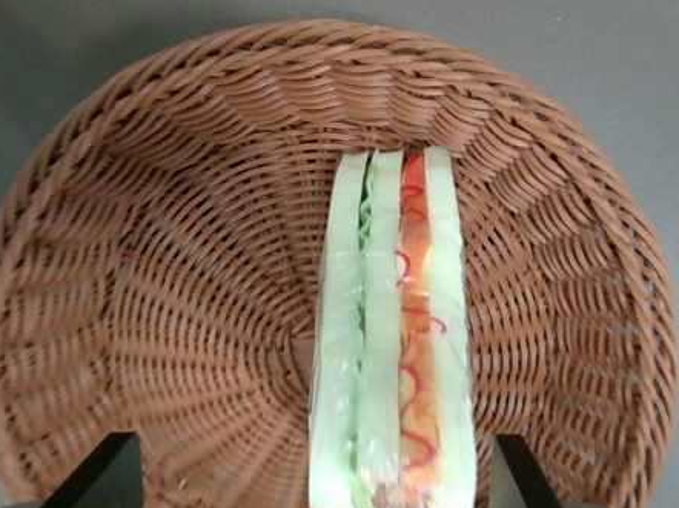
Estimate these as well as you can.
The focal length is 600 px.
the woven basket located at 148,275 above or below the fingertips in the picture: above
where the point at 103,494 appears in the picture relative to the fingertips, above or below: below
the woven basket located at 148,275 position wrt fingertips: left by 90 mm, then up by 21 mm, then forward by 123 mm
